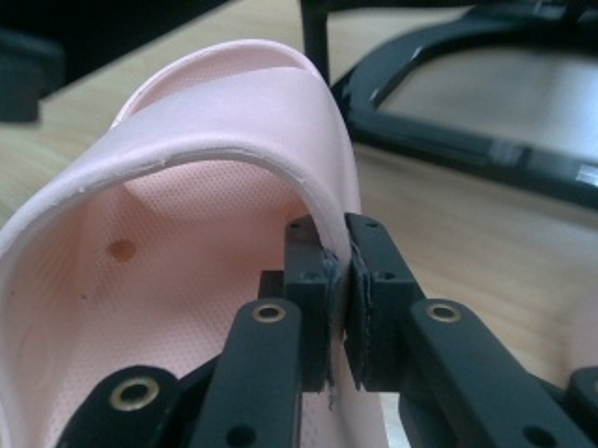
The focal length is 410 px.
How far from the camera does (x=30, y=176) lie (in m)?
0.297

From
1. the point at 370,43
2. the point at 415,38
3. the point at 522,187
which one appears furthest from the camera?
the point at 370,43

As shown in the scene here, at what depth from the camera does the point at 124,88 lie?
1.254ft

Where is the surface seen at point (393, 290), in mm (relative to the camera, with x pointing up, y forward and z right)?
(-12, 76, 18)

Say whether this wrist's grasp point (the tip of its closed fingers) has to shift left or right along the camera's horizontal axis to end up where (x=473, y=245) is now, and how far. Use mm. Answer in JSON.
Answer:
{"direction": "right", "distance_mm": 81}

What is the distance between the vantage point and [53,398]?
0.357 feet

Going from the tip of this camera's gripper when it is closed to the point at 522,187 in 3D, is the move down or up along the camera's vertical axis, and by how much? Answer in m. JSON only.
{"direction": "up", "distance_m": 0.027}

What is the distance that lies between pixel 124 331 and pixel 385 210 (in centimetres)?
15.3

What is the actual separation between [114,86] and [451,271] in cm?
35.0

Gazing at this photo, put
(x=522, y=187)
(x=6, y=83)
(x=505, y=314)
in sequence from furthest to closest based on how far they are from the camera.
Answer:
1. (x=522, y=187)
2. (x=505, y=314)
3. (x=6, y=83)

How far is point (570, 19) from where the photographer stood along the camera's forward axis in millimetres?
339

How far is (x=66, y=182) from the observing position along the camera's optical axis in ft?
0.276

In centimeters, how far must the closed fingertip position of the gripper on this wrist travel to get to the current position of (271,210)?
5.2

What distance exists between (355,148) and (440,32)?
0.166 metres

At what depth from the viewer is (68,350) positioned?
116mm

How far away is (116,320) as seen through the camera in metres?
0.129

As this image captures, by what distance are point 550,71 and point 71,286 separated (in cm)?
35.5

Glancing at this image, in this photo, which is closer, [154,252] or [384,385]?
[384,385]

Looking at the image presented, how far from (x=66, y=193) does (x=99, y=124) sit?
29.2cm

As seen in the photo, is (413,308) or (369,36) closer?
(413,308)

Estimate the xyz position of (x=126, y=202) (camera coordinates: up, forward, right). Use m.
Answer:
(0.008, 0.153, -0.065)

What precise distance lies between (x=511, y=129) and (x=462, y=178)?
63 mm

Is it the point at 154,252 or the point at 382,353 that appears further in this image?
the point at 154,252

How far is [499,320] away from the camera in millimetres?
177

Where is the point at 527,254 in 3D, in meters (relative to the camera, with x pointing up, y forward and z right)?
(-0.015, 0.199, 0.112)

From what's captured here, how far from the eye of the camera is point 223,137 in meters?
0.084

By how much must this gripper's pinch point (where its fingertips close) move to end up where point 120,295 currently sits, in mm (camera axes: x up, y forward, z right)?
(-18, 23, -68)
